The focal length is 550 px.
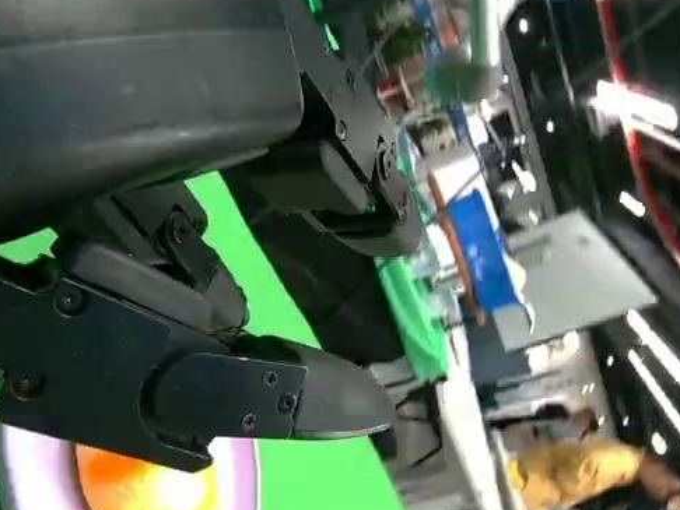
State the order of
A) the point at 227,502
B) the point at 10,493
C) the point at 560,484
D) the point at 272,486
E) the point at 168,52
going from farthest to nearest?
the point at 560,484, the point at 272,486, the point at 227,502, the point at 10,493, the point at 168,52

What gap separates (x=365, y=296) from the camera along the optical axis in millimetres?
1013

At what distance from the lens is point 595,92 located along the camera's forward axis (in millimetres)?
5880

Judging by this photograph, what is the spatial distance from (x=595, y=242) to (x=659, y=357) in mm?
4251

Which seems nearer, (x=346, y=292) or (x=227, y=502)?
(x=227, y=502)

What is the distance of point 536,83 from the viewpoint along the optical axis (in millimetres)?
5967

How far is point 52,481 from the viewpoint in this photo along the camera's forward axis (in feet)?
0.748

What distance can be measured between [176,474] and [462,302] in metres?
0.962

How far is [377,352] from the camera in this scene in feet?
3.482

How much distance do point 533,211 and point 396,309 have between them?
18.491 ft

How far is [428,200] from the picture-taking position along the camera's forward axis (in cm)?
138.8

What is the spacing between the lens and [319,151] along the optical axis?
0.114 meters

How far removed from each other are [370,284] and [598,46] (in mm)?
5690

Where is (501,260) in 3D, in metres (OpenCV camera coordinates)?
(0.308, 0.012, 1.074)

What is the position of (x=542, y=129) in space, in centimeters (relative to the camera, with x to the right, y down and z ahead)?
(215.6, -134.8, 606.2)

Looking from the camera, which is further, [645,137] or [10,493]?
[645,137]

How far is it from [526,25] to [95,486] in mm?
6435

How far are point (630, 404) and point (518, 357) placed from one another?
3.962 metres

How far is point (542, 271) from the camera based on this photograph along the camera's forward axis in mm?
1552

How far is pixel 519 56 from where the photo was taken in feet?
19.438

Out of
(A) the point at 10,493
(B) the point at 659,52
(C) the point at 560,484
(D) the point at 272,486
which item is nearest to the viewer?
(A) the point at 10,493

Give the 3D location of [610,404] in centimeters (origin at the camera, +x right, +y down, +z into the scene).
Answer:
(251.8, 140.4, 516.0)

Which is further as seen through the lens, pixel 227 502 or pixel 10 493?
pixel 227 502
